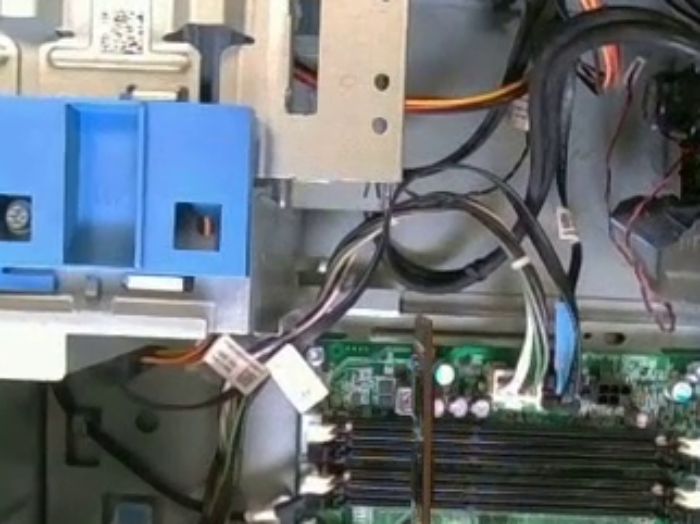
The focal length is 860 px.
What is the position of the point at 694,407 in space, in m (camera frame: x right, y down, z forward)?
(0.143, 0.060, 0.349)

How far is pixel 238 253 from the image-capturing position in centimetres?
19.7

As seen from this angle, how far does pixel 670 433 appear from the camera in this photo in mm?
342

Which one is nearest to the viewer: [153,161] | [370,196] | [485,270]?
[153,161]

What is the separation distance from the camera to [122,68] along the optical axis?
0.208 meters

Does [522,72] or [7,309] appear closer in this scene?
[7,309]

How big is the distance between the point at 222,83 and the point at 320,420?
17.4 cm

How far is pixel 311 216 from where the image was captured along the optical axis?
0.360 metres

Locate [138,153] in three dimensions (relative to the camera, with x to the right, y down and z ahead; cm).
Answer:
(-4.8, -2.4, 19.7)

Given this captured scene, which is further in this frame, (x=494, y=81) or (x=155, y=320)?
(x=494, y=81)

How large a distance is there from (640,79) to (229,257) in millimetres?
225

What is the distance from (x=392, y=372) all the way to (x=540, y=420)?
0.211ft

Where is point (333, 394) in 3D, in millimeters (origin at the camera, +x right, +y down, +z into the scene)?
(-7, 55, 350)

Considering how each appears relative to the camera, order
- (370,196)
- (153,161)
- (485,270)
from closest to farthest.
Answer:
1. (153,161)
2. (370,196)
3. (485,270)

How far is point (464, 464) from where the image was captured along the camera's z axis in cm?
34.5

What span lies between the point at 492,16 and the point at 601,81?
2.30 inches

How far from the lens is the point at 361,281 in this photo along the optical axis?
308 mm

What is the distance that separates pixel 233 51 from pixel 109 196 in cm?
4.5

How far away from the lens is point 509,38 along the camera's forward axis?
0.359 meters

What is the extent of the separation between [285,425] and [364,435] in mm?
34

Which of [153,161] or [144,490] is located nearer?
[153,161]

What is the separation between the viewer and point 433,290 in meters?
0.353

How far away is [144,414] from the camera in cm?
36.5
